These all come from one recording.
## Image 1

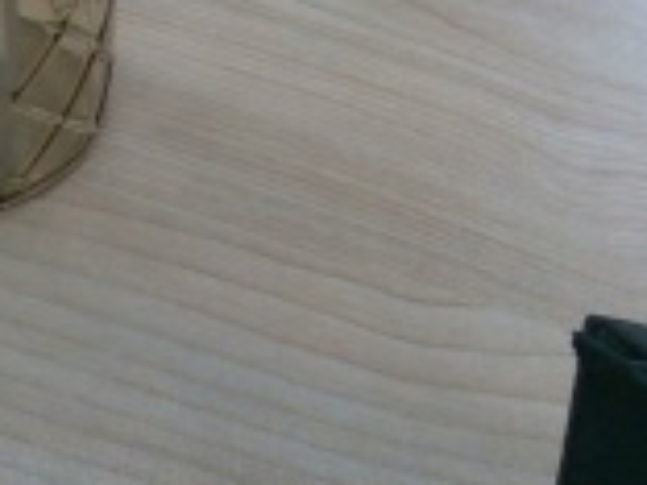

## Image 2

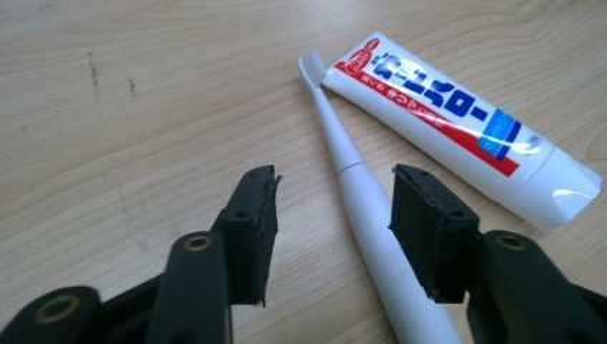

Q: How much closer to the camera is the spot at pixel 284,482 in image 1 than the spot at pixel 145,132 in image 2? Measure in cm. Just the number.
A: 3.5
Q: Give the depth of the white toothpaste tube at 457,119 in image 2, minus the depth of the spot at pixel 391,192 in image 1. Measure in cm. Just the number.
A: -3.6
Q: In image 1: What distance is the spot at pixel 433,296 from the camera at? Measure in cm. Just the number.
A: 18.1
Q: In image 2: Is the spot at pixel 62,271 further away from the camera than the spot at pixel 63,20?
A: nope
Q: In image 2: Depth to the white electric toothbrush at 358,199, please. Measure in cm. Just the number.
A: 15.4
